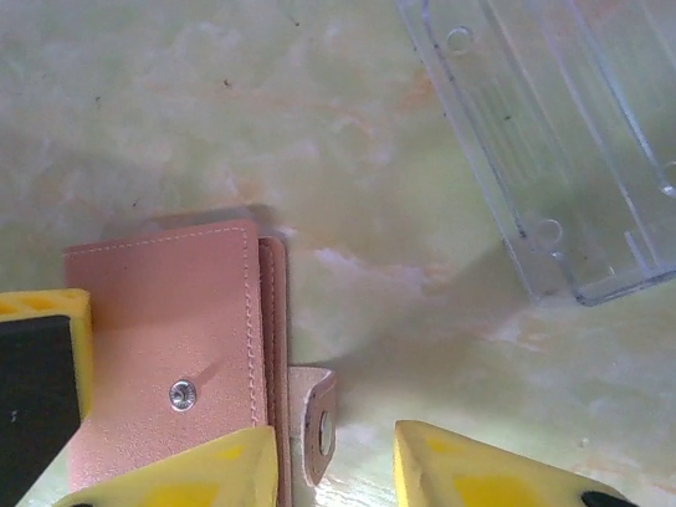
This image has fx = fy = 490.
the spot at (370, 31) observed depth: 6.0in
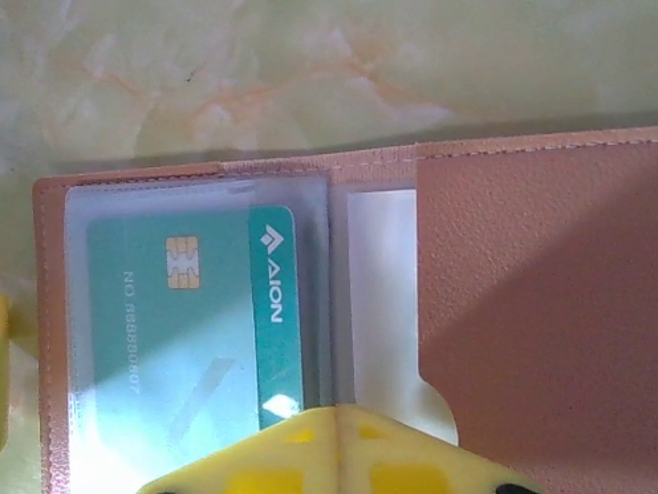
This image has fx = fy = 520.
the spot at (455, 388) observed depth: 3.9in
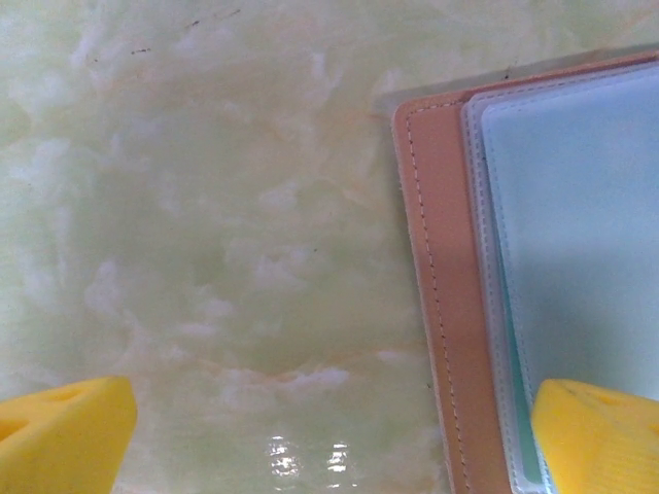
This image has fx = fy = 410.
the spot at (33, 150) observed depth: 4.5in
